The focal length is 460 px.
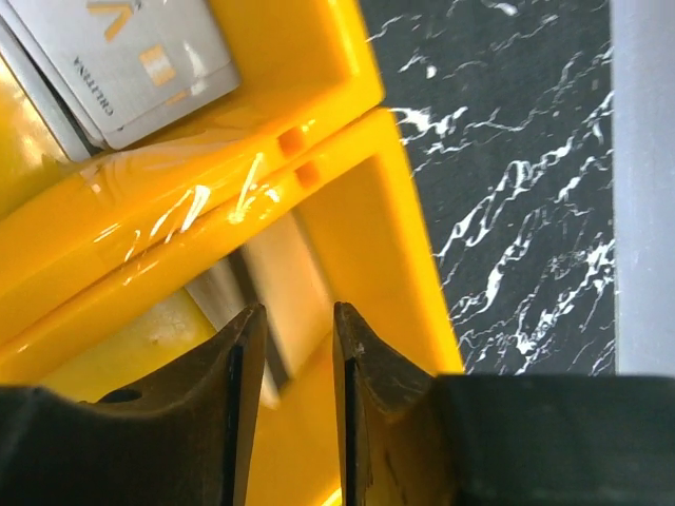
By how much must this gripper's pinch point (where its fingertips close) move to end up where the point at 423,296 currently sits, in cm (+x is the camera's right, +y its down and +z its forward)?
(4.4, -0.3, 1.6)

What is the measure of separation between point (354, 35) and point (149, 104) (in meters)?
0.073

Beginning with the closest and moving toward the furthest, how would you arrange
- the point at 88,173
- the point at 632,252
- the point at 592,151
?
1. the point at 88,173
2. the point at 592,151
3. the point at 632,252

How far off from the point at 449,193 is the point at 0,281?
23.9 centimetres

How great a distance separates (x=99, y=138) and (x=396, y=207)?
9.8cm

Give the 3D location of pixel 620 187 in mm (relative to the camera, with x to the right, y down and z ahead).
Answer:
(254, -59, 419)

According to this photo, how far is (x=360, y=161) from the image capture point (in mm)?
130

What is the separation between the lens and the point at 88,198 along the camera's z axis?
112 mm

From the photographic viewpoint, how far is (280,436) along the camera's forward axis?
0.614ft

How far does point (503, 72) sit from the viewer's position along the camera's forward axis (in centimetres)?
28.5

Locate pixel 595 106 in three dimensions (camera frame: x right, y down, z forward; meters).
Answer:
(0.199, -0.113, 0.360)

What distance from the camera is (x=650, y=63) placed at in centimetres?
36.5

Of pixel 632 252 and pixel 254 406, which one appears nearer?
pixel 254 406

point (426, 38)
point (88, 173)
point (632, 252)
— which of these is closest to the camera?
point (88, 173)

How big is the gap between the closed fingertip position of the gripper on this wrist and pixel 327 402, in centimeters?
6.5

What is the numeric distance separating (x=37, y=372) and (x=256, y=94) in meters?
0.109

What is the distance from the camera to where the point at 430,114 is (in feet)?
0.836

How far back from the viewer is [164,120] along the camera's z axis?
15.4 cm

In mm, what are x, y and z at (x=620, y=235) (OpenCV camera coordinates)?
(272, -17, 447)

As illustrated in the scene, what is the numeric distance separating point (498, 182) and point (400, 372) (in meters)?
0.250

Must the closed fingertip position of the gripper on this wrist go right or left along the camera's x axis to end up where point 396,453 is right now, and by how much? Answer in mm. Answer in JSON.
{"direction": "right", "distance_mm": 20}

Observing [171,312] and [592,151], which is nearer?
[171,312]

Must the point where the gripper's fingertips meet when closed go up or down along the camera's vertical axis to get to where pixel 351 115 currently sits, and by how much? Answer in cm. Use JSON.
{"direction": "up", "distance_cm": 5.7}

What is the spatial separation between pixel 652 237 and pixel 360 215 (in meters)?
0.400

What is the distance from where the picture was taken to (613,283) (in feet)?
1.502

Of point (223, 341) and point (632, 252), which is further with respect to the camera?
point (632, 252)

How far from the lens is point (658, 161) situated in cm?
39.9
